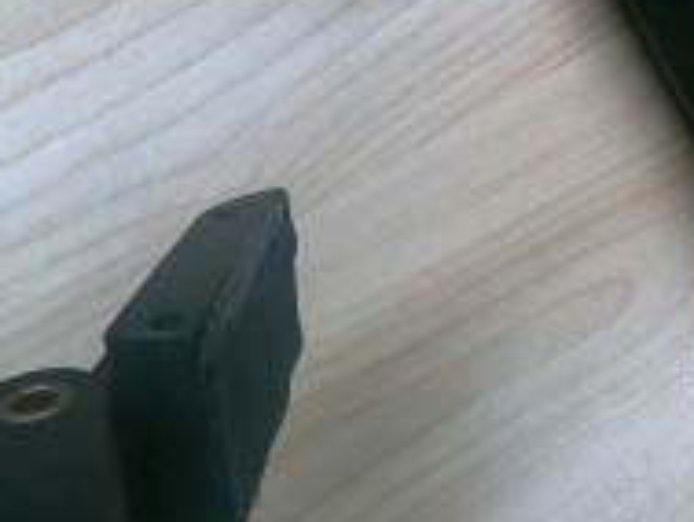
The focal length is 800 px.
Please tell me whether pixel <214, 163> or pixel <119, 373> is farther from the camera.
pixel <214, 163>
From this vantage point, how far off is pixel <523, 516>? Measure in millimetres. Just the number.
151
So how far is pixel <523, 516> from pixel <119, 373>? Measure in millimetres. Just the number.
98
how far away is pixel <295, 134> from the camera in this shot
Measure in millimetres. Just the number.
167
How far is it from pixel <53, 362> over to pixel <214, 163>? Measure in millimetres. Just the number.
48
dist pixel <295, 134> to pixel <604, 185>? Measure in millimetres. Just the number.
66
